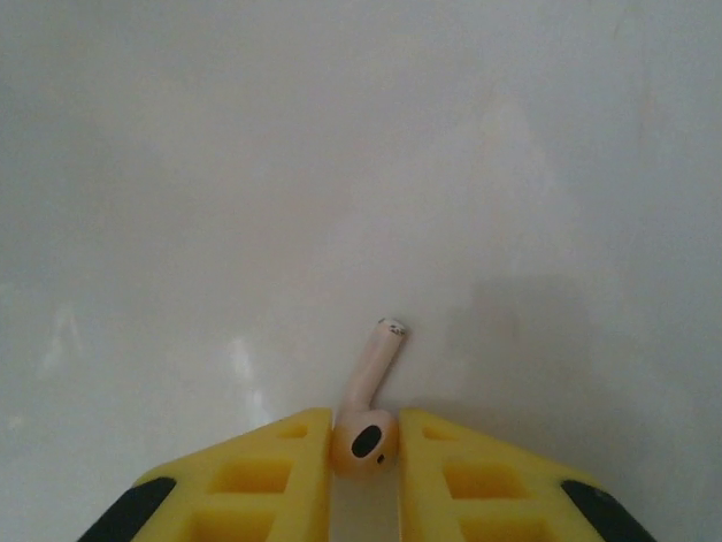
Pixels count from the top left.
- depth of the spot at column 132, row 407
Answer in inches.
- Approximately 4.5 in.
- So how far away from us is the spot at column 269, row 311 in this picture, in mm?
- Approximately 106 mm.
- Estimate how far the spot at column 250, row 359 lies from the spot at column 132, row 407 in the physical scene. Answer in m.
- Approximately 0.036 m.
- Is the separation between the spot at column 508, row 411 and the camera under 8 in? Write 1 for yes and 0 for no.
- 1
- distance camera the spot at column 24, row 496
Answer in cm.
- Approximately 12.1 cm.
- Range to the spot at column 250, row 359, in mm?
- Approximately 106 mm.
